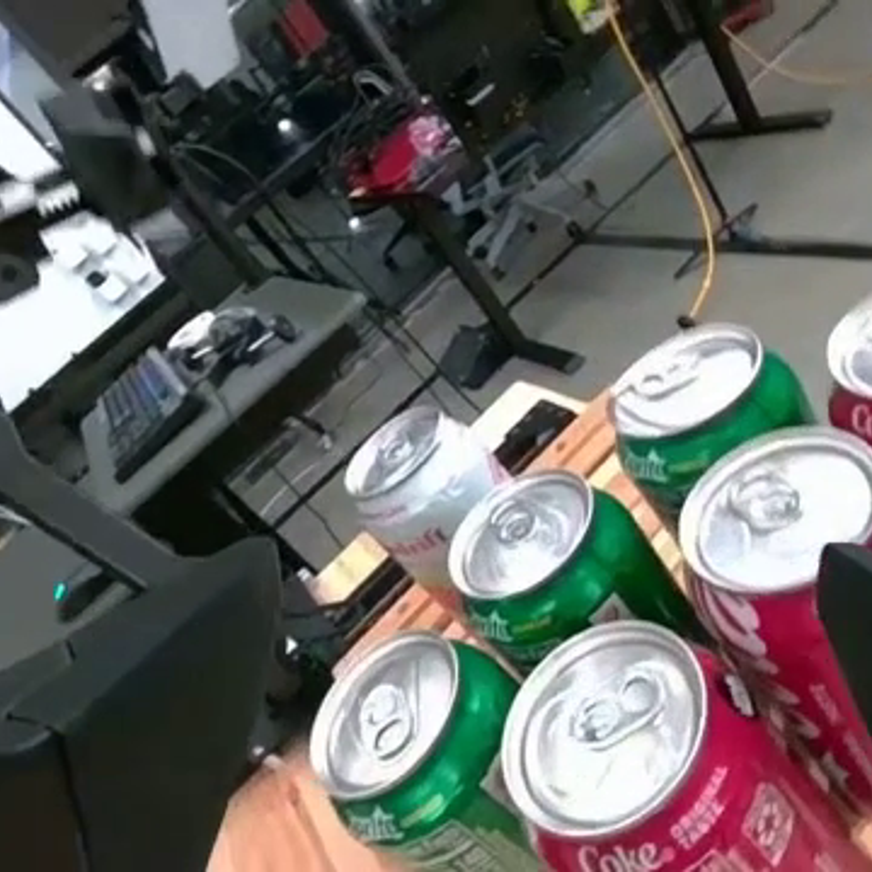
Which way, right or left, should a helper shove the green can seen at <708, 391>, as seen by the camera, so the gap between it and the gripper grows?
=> Right.
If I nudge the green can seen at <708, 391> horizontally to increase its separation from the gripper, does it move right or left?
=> Right.
